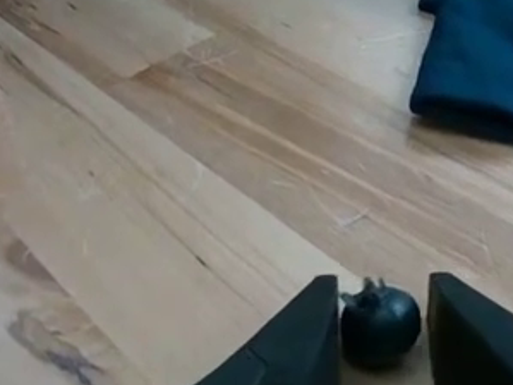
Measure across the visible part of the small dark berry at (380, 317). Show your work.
True span ≈ 1.6 cm
Edges: (380, 281), (380, 368)
Span in the image = 368 - 281 = 87 px
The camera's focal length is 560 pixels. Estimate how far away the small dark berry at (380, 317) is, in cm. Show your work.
Depth = focal length * true span / span in the image = 560 * 1.6 / 87 = 10.3 cm
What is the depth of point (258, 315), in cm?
11.3
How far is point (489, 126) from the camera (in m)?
0.150
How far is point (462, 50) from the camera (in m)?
0.167
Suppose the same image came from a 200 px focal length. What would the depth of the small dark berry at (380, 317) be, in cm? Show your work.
Depth = focal length * true span / span in the image = 200 * 1.6 / 87 = 3.7 cm
